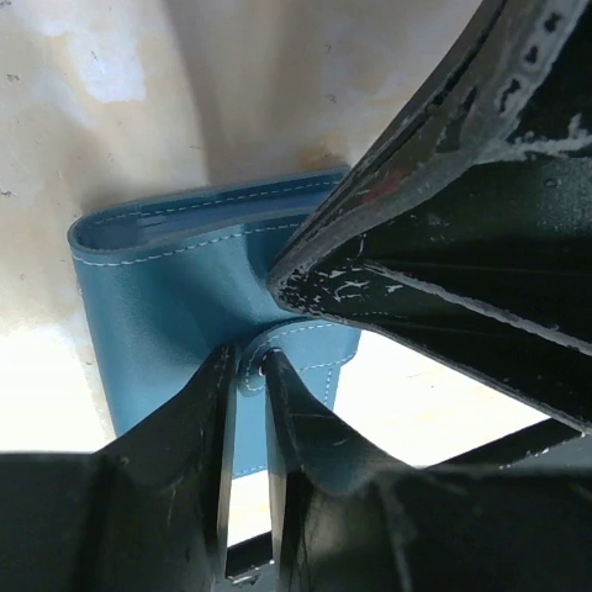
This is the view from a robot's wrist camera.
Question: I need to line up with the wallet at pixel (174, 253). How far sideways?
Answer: Left 1.7 cm.

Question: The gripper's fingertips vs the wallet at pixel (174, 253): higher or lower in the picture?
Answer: Lower.

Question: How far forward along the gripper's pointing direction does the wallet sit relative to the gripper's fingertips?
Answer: 0.5 cm.

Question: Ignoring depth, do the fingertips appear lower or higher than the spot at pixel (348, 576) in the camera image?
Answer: Higher.

